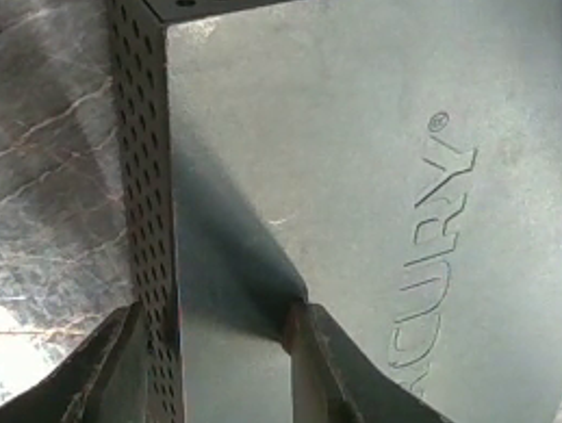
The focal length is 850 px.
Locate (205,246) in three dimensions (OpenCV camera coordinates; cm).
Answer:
(-1.2, 0.5, 13.0)

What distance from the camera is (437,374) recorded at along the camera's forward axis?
182mm

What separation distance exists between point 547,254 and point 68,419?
11.2 cm

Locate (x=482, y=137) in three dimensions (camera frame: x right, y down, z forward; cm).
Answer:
(3.3, -1.2, 14.4)

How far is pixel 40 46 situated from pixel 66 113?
0.041 ft

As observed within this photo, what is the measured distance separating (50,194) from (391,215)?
2.26 inches

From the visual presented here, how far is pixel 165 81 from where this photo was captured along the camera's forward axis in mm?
110

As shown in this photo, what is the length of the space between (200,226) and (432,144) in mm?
41

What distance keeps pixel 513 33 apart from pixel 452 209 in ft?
0.109

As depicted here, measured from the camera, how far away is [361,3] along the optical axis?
0.116 metres

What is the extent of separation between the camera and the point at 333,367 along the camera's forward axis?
11.3 centimetres

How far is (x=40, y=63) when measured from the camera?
0.127 meters

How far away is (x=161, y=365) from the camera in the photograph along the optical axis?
6.09 inches

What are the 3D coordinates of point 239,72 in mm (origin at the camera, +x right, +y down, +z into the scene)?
(-6, -19, 114)

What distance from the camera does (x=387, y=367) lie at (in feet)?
0.564

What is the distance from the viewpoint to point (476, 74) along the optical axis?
134 millimetres

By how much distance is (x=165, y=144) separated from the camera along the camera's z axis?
4.61 inches
